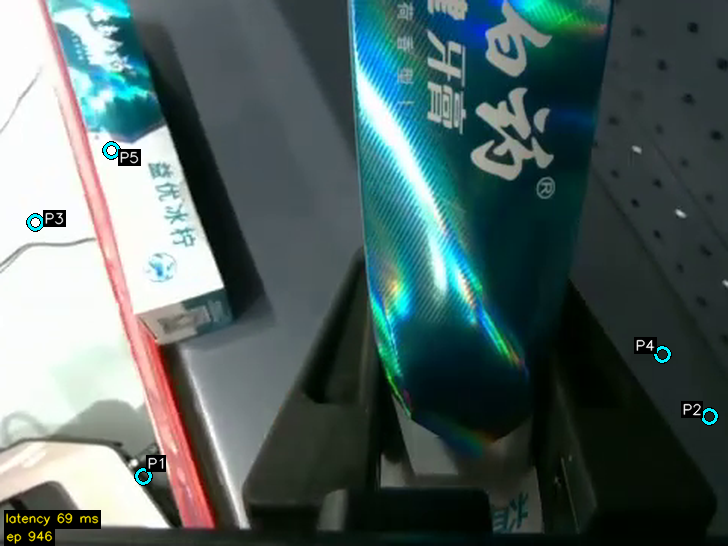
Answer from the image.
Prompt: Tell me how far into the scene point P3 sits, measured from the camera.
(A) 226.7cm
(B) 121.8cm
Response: (B) 121.8cm

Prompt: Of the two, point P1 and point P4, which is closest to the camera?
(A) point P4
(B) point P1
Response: (A) point P4

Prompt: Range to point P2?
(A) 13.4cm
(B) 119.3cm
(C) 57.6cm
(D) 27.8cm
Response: (D) 27.8cm

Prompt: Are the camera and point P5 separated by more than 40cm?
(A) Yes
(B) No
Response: (B) No

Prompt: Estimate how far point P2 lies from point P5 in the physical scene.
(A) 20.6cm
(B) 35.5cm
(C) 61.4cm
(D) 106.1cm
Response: (B) 35.5cm

